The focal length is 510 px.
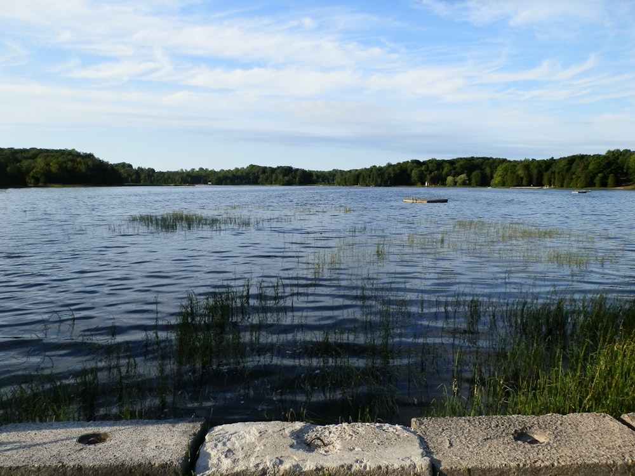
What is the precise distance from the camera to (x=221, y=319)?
406 inches

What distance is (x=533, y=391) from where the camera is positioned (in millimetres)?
6168

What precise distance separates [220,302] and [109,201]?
182 ft

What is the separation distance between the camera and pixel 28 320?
1099cm

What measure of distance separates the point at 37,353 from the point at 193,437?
628 centimetres

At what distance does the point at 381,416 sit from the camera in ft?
21.5

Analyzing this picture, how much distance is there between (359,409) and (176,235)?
2208 cm

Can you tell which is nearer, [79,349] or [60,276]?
[79,349]

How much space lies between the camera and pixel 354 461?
371cm

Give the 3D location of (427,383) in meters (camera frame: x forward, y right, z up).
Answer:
(7.51, 1.62, -2.16)

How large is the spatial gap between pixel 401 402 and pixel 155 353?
4370mm

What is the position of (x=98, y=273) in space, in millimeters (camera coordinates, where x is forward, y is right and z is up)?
(16531, -7161, -1150)

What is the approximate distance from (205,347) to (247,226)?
23.3 metres

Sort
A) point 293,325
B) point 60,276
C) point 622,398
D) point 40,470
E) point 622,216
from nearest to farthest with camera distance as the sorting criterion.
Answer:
point 40,470
point 622,398
point 293,325
point 60,276
point 622,216

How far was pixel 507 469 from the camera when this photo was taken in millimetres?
3703

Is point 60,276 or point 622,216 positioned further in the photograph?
point 622,216

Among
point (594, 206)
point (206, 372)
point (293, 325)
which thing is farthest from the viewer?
point (594, 206)

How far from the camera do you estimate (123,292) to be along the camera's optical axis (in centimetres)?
1362

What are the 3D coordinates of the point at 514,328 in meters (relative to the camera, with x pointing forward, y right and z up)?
(9.93, 3.87, -1.77)

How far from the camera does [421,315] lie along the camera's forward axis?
1125 centimetres

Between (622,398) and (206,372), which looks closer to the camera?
(622,398)

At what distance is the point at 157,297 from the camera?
13.0 meters

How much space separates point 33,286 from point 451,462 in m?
14.1
